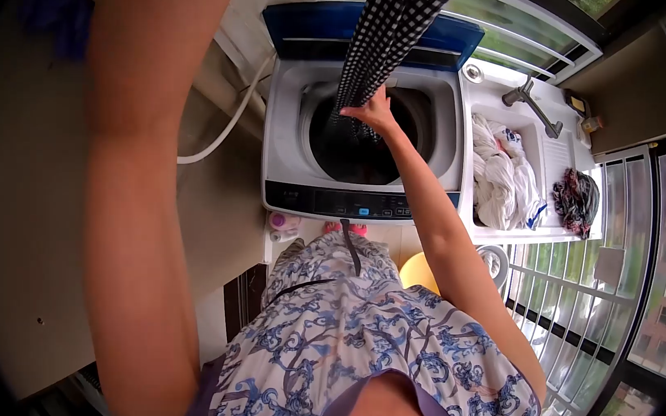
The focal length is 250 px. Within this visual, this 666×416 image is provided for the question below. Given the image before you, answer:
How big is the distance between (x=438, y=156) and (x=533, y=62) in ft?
2.478

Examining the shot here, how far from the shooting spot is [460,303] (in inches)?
10.67

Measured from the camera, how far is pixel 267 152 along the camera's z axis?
61.9cm

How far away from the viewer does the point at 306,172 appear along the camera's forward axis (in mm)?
644

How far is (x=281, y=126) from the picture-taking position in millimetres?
617

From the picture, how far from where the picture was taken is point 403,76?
61.6cm

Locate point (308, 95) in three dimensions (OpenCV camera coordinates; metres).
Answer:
(-0.083, -0.364, 0.761)

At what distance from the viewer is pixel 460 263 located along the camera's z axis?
30.7 centimetres

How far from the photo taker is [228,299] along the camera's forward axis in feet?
4.951

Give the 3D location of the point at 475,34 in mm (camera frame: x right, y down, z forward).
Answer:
(335, -400, 410)

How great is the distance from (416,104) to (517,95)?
36.1 cm

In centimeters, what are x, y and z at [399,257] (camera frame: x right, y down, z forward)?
(40.2, 30.6, 148.1)

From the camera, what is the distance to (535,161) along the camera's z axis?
0.721 m

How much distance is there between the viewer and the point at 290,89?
61.8cm

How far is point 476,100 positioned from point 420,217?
23.29 inches
